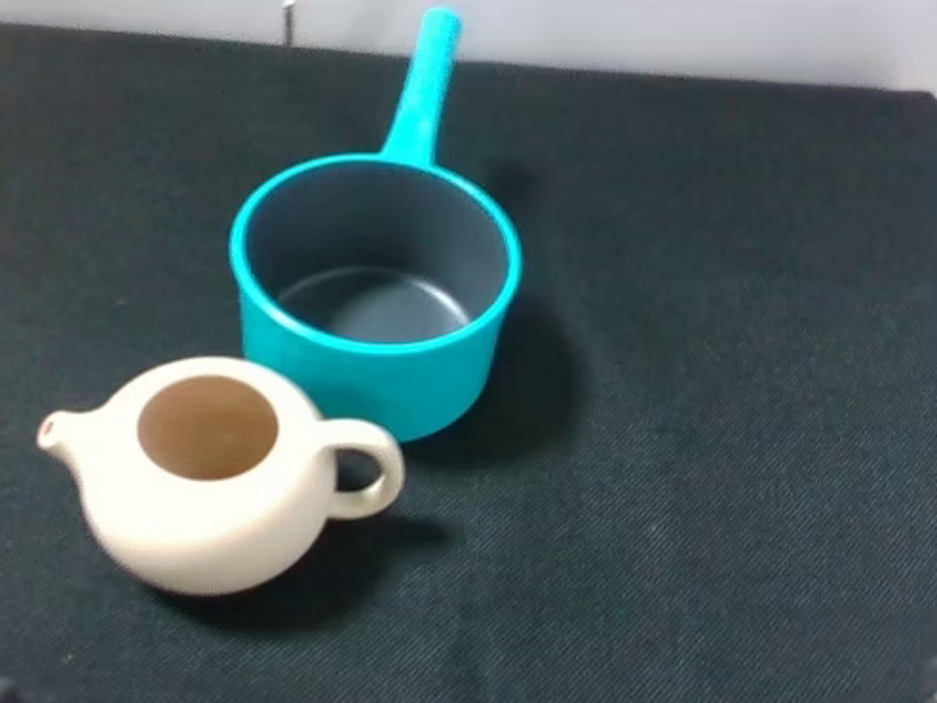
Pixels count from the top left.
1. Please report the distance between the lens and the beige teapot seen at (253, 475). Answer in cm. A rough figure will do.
~39 cm
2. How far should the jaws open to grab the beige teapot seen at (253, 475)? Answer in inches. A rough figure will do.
~3 in
